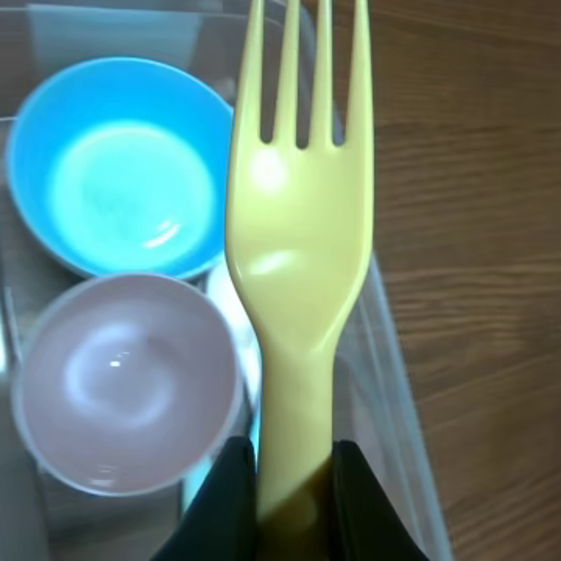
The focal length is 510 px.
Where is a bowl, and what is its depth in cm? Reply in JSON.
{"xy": [127, 381], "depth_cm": 18.2}
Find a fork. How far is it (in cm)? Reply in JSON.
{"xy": [299, 225], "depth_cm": 9.9}
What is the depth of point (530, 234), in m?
0.42
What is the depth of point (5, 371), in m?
0.27
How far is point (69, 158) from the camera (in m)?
0.28
